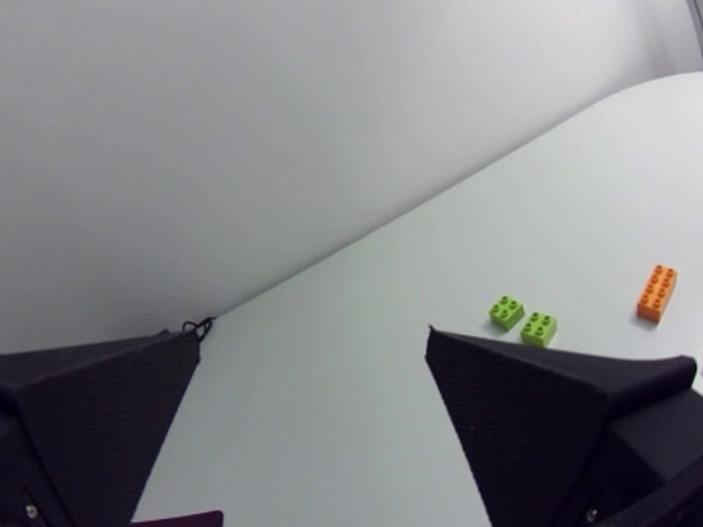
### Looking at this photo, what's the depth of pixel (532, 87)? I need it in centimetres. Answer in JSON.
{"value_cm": 70.1}

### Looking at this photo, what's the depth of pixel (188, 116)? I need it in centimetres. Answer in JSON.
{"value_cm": 63.1}

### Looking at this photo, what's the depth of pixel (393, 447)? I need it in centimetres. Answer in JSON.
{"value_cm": 35.4}

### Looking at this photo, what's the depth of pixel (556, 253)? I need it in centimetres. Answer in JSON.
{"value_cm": 44.8}

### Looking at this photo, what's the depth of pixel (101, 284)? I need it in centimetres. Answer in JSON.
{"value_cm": 77.2}

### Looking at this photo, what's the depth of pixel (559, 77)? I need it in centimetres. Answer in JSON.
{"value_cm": 69.6}

